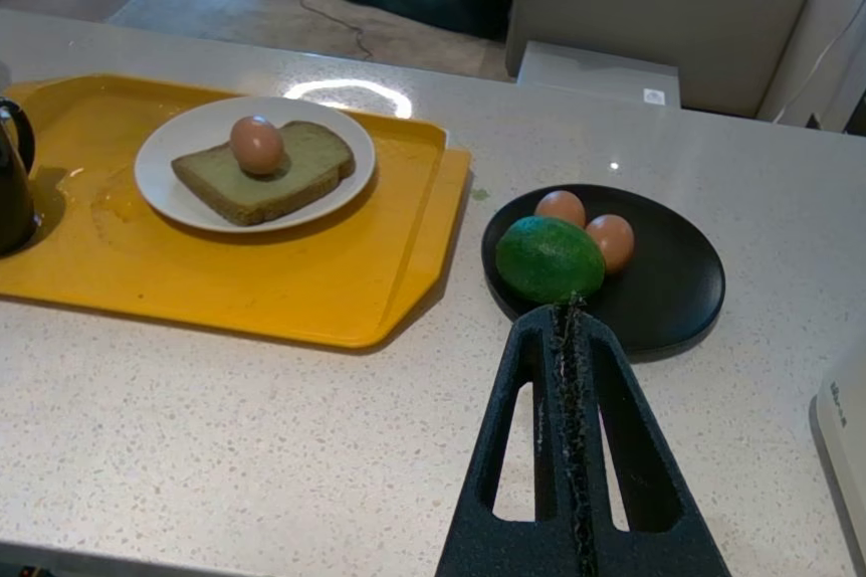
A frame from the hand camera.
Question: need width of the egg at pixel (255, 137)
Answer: Just about 0.042 m.

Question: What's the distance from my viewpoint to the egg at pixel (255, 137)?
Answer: Close to 0.530 m.

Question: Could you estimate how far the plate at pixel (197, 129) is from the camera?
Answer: Close to 0.591 m.

